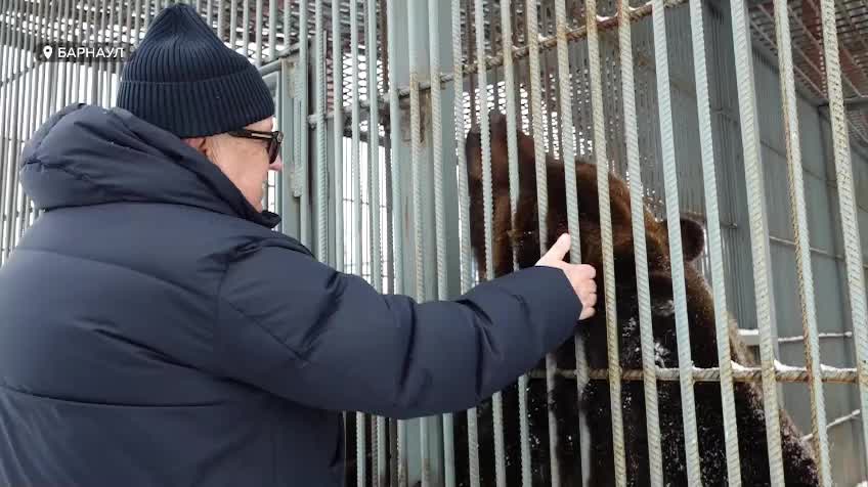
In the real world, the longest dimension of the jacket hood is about 1.2 feet.
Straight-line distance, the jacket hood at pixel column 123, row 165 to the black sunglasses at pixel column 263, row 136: 0.8 feet.
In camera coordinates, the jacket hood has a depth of 4.4 feet.
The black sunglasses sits 5.1 feet from the camera.
